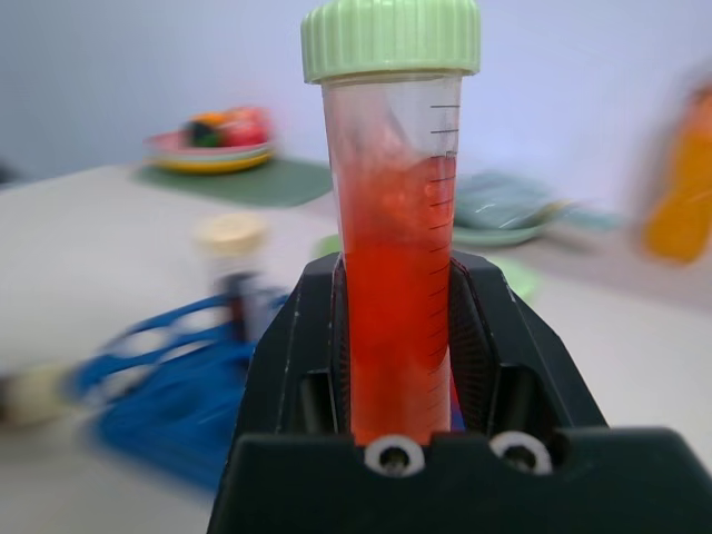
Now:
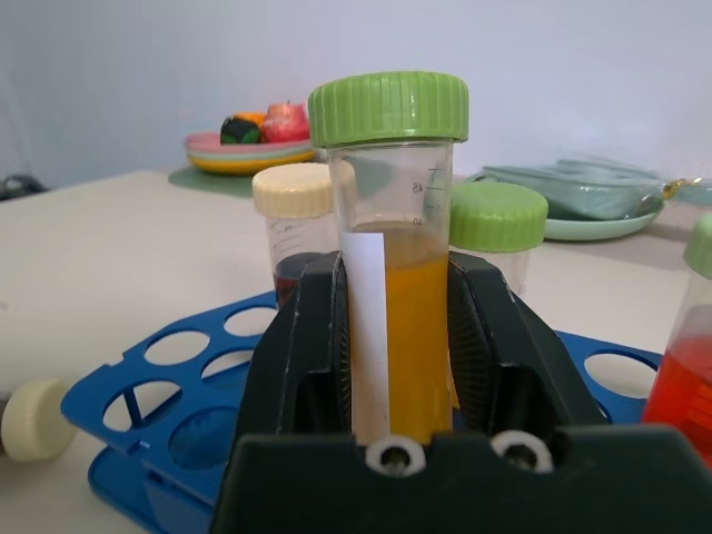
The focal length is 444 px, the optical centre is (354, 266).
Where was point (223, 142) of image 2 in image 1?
[182, 145]
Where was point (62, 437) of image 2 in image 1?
[65, 406]
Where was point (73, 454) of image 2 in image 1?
[74, 418]
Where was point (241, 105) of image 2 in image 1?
[203, 105]
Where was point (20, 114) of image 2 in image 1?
out of view
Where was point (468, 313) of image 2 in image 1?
on the gripper
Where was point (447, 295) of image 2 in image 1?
on the gripper
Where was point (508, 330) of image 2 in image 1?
on the gripper
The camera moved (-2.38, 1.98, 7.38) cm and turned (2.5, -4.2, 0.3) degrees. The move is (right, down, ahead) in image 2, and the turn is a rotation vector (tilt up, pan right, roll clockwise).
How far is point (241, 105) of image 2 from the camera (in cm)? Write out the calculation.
Match in image 1: (203, 105)
Lens distortion: small
Corrected for the turn = (203, 105) rotated by (-2.5, 4.2, -0.3) degrees = (240, 130)
Disparity in y = 130 − 105 = 25 px
Pixels from centre = 130 − 266 = -136 px
Depth = (focal length × move down − pixels from centre × move ahead) ÷ disparity = (444 × 1.98 − (-136) × 7.38) ÷ 25 = (879.12 − (-1003.68)) ÷ 25 = 1882.8 ÷ 25 = 75.3 cm
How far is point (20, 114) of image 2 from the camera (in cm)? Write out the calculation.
Match in image 1: out of view, so can't triangulate
Estimated depth ≈ 109.0 cm
